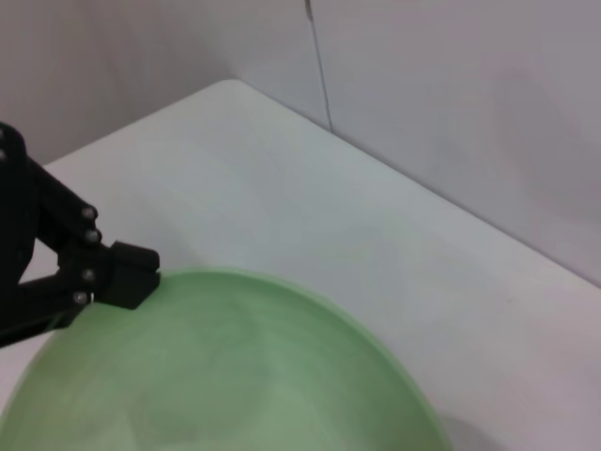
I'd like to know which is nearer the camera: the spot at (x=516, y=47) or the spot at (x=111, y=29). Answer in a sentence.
Depth-wise, of the spot at (x=516, y=47) and the spot at (x=111, y=29), the nearer is the spot at (x=516, y=47).

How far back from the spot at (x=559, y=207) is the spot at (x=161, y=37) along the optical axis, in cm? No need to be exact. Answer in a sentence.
Compared with the spot at (x=559, y=207), the spot at (x=161, y=37) is farther from the lens by 50 centimetres.

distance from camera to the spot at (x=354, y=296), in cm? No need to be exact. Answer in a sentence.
The spot at (x=354, y=296) sits 43 centimetres from the camera.

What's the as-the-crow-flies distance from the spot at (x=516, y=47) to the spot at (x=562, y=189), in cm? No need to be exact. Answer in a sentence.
The direct distance between the spot at (x=516, y=47) and the spot at (x=562, y=189) works out to 10 centimetres.

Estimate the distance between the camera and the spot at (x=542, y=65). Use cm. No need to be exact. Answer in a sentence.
Seen from the camera, the spot at (x=542, y=65) lies at a depth of 34 centimetres.

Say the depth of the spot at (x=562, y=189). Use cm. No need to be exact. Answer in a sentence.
Along the camera's viewing axis, the spot at (x=562, y=189) is 38 centimetres out.

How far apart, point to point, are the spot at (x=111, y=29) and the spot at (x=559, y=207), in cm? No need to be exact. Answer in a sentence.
Measured point to point, the spot at (x=111, y=29) and the spot at (x=559, y=207) are 99 centimetres apart.

